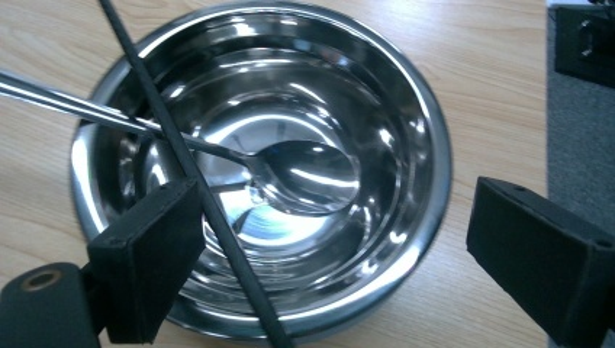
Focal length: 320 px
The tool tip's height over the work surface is 0.05 metres.
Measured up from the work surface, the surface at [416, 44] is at 0.00 metres.
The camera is 0.15 metres above the work surface.
